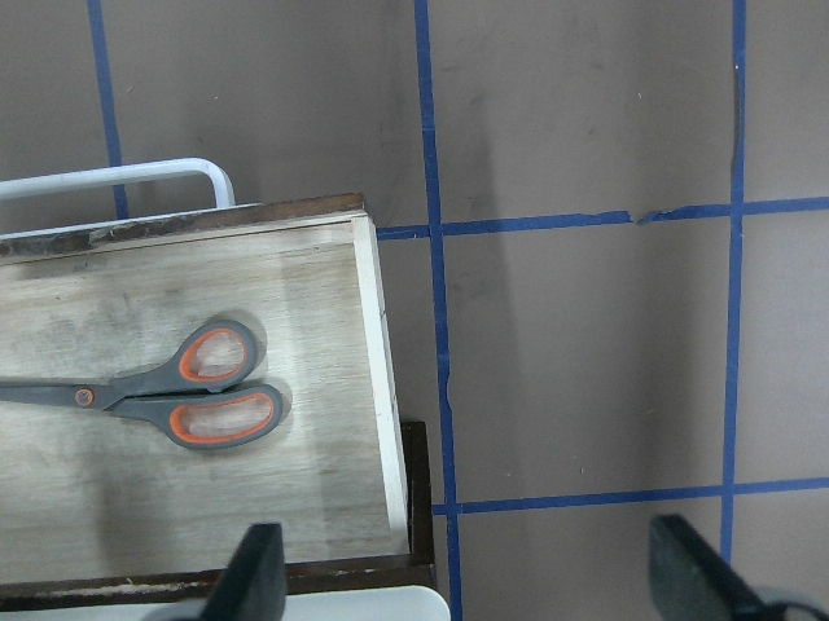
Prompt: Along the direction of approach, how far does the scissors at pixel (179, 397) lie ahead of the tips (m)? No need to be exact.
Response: 0.21 metres

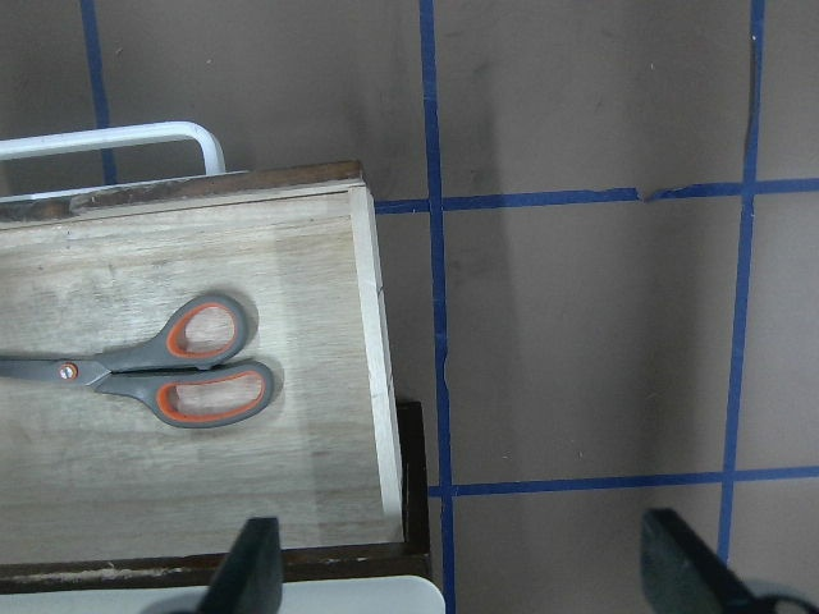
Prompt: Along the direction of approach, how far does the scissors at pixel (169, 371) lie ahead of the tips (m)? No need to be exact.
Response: 0.20 metres

